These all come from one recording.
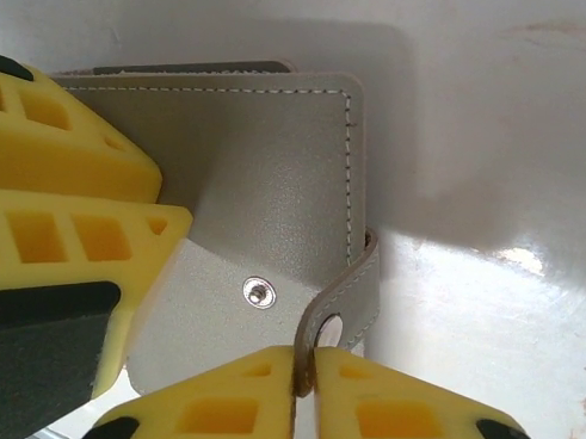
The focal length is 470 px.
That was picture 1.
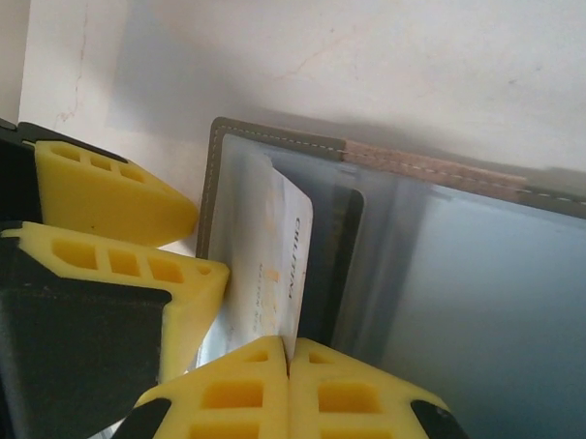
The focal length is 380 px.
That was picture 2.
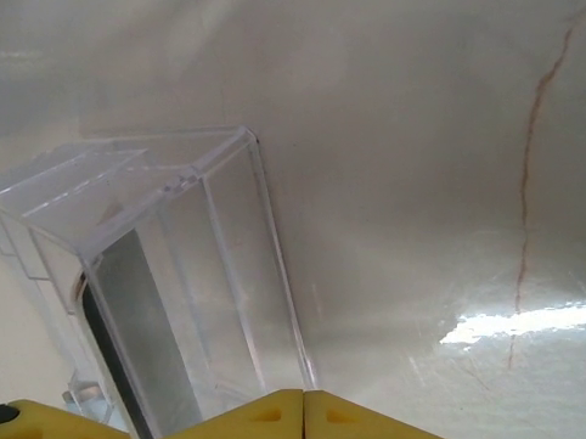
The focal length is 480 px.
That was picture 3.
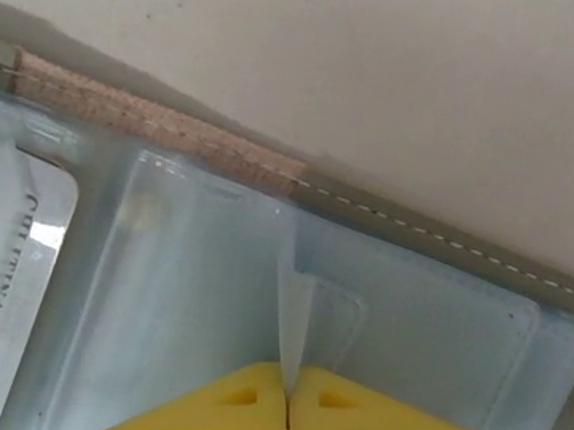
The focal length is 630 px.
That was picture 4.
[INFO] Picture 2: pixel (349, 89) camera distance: 11 cm
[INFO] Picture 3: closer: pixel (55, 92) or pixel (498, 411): Pixel (498, 411)
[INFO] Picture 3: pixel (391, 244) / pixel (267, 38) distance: 6 cm
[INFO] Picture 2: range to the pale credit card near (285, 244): 9 cm
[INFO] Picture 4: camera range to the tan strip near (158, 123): 9 cm
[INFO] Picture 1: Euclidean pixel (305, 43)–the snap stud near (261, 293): 6 cm
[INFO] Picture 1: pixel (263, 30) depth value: 11 cm
